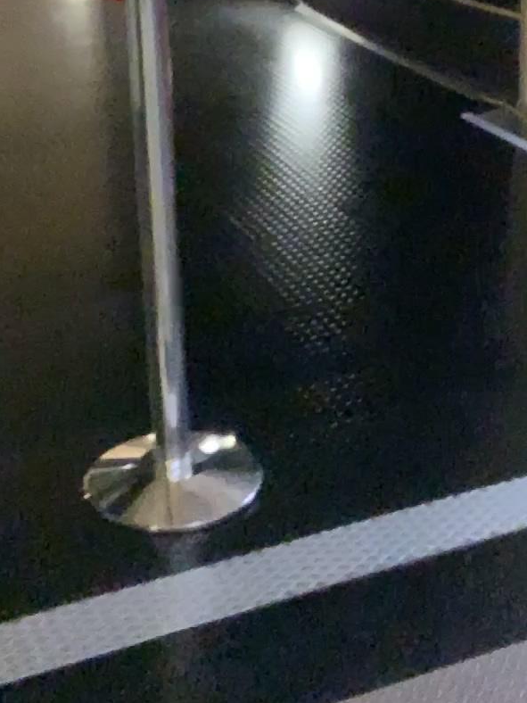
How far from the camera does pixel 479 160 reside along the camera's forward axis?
4.49m

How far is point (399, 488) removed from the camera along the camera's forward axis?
2.85 m

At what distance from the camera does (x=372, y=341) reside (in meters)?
3.42

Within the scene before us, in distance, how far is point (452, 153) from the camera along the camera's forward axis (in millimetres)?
4549

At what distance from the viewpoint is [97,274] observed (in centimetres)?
369

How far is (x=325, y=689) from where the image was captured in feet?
7.64

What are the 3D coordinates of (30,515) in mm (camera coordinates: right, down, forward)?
(-443, 308, 2774)

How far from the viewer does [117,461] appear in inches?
116

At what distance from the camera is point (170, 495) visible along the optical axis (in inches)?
111

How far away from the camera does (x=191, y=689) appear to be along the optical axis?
233cm
